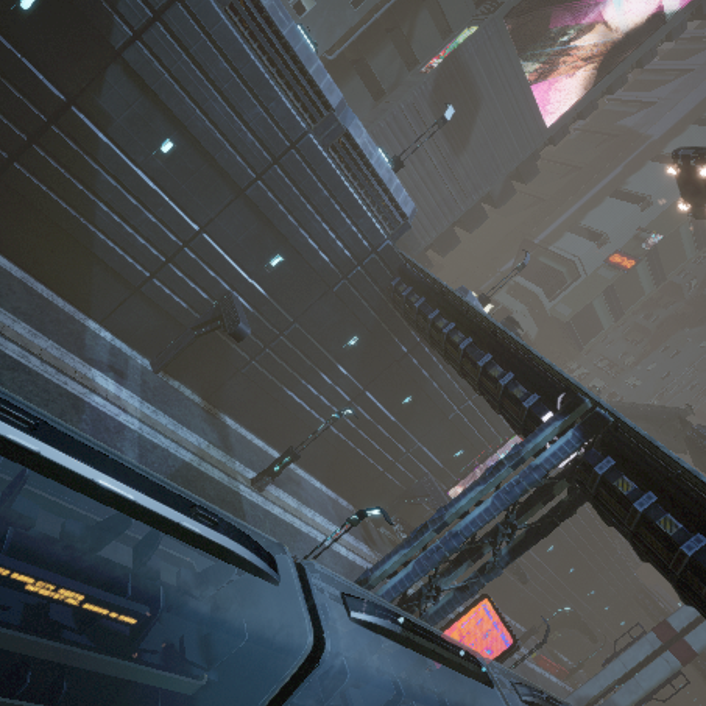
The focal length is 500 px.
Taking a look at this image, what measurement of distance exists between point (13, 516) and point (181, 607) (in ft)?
10.5

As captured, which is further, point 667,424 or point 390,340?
point 667,424

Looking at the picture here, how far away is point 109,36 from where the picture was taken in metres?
17.0

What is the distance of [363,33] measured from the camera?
3215 centimetres

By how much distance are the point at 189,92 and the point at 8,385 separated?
11825 mm

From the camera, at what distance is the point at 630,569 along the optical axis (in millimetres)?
49932

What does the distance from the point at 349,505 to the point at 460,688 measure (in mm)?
17952

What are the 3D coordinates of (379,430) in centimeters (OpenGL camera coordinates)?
(160, -464, -2943)

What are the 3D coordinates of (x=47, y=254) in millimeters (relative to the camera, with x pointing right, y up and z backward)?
(-11774, 3771, -19670)

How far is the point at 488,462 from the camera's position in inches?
1351

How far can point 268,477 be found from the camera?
2201 cm

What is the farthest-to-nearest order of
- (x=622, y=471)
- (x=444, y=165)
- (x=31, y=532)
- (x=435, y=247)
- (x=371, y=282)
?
1. (x=435, y=247)
2. (x=444, y=165)
3. (x=371, y=282)
4. (x=622, y=471)
5. (x=31, y=532)

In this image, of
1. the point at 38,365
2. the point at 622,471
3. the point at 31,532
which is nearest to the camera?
the point at 31,532

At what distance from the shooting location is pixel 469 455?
3352 cm

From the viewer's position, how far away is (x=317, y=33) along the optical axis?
98.5 feet

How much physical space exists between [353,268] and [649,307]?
6073cm

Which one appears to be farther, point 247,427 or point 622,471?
point 247,427

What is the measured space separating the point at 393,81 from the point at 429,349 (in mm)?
19237

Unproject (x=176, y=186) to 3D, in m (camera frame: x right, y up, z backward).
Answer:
(-6.93, 6.56, -20.01)

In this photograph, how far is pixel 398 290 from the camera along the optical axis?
2427 centimetres

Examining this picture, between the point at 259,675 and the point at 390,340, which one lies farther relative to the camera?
the point at 390,340

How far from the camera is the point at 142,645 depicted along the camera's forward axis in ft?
22.2

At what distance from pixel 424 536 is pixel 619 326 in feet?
217
